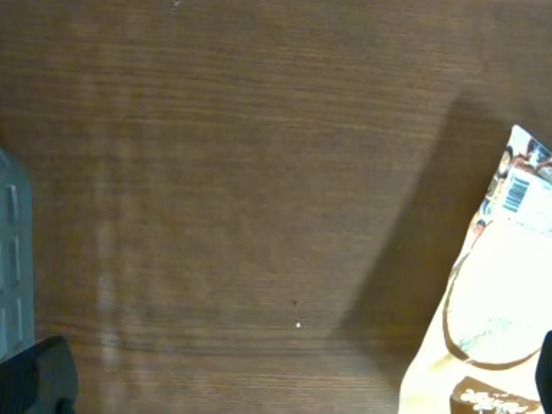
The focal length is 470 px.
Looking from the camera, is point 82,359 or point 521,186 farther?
point 82,359

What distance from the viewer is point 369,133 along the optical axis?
1.092ft

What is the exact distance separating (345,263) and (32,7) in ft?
0.920

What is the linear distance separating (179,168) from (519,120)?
251mm

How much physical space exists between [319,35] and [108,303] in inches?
9.46

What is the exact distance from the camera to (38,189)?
1.094ft

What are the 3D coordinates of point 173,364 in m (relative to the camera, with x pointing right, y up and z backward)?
(-0.072, -0.111, -0.339)

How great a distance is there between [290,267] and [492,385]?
161 millimetres

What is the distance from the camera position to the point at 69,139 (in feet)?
1.089

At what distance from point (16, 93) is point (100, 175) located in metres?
0.079

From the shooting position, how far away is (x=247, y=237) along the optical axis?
33.6 centimetres

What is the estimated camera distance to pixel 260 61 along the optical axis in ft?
1.083

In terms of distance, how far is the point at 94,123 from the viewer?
0.332 m

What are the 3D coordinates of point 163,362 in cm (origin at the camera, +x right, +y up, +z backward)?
(-7.9, -11.0, -33.9)

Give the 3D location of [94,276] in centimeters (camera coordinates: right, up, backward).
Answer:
(-12.6, -4.8, -33.6)

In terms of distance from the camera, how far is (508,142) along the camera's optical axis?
333 millimetres

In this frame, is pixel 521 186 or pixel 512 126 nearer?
pixel 521 186

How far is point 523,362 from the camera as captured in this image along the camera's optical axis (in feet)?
1.020

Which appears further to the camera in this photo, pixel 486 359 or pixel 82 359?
pixel 82 359

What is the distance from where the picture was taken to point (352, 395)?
0.341m

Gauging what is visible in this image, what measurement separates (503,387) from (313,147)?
0.212 metres
